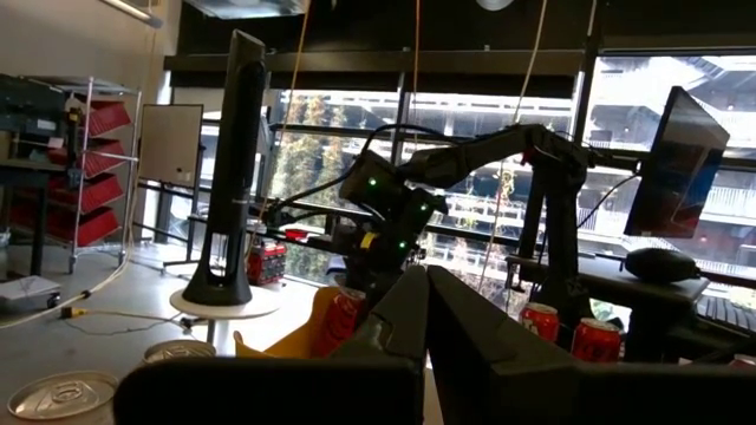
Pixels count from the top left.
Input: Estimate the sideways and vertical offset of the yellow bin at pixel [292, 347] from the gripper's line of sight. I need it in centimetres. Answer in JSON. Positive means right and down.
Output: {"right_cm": -12.8, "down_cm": 27.6}
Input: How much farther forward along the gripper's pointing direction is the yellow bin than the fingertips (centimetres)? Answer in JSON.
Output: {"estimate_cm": 31.2}
